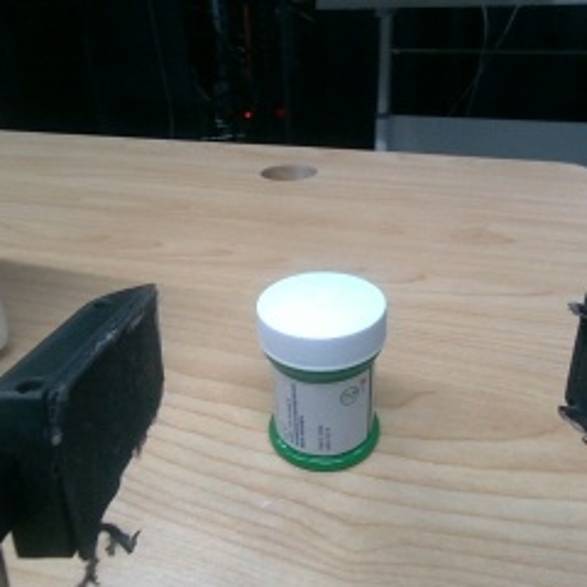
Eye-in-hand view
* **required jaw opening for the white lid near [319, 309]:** 0.037 m
